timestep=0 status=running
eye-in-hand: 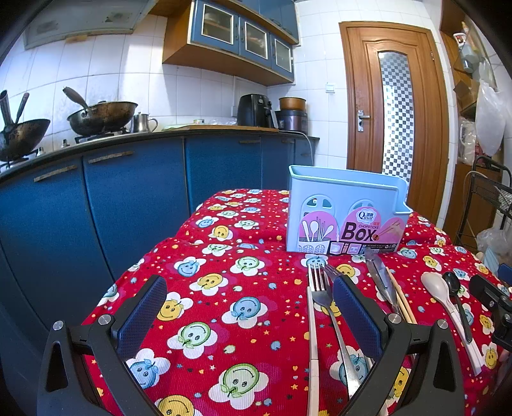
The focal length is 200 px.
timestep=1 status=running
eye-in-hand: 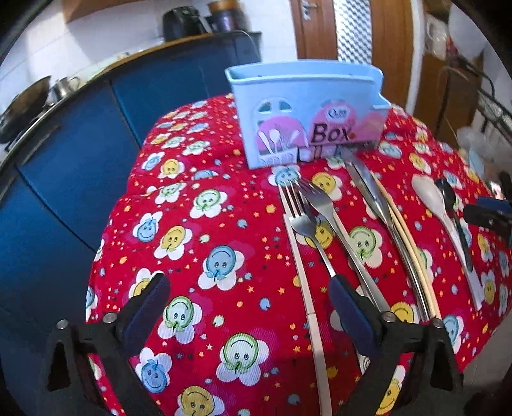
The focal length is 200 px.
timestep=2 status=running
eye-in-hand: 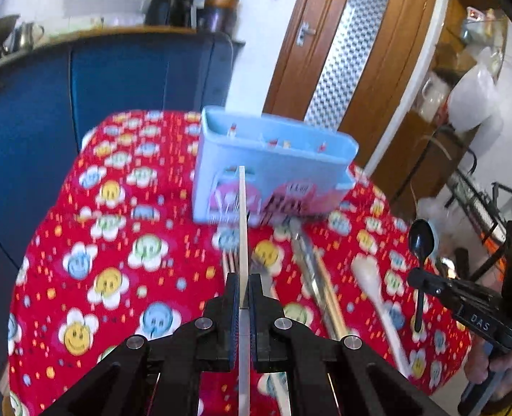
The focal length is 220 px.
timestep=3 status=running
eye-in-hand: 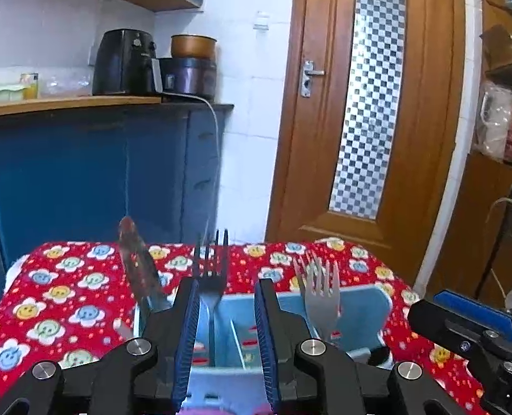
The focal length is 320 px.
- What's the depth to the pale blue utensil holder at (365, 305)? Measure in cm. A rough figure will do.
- 25 cm
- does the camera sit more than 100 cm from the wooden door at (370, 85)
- yep
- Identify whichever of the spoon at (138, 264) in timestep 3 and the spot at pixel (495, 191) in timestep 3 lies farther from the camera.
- the spot at pixel (495, 191) in timestep 3
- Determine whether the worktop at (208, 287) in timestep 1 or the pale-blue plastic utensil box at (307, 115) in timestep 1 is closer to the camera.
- the worktop
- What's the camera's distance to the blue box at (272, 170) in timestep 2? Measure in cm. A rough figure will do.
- 21 cm
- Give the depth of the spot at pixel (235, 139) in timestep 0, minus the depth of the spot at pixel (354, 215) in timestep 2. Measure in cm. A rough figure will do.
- 52 cm
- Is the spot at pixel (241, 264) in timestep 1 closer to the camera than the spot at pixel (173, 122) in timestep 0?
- yep
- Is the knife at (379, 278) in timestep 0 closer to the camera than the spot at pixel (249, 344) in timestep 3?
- yep
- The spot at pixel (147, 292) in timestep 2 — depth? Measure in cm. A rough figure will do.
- 17 cm
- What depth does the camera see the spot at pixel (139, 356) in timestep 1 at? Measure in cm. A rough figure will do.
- 11 cm
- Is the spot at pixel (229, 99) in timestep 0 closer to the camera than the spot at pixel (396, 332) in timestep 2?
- nope
